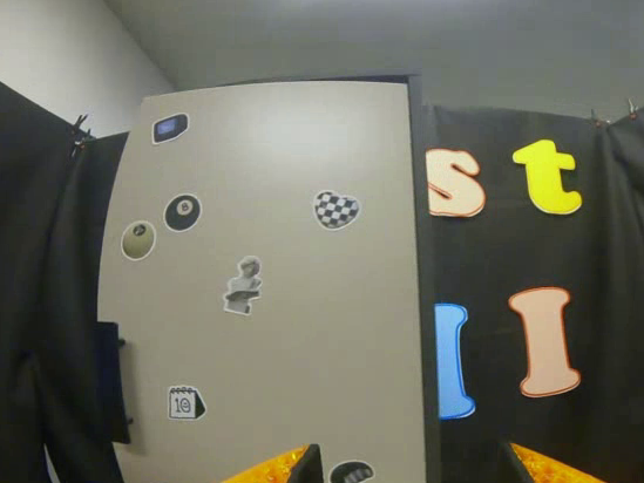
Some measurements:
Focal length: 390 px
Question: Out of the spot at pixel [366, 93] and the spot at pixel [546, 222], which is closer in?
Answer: the spot at pixel [366, 93]

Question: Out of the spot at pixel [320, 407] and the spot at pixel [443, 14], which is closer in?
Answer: the spot at pixel [320, 407]

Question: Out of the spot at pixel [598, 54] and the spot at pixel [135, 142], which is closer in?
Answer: the spot at pixel [135, 142]

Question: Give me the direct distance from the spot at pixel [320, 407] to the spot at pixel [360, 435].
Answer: 5.5 centimeters

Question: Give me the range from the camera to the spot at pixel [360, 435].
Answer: 34.8 centimeters

